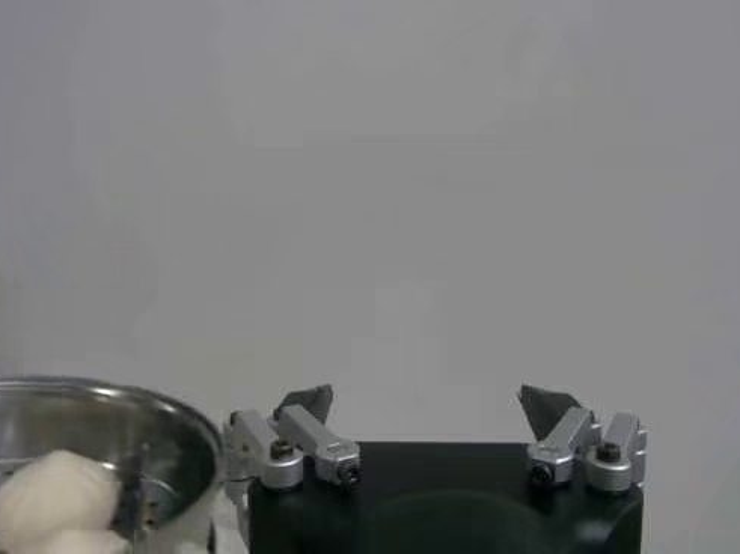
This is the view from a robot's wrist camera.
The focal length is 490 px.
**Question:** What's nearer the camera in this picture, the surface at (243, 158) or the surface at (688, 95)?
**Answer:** surface at (688, 95)

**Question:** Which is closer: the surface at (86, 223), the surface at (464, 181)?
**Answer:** surface at (464, 181)

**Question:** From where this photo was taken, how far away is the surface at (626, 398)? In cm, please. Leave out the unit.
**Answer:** 42.3

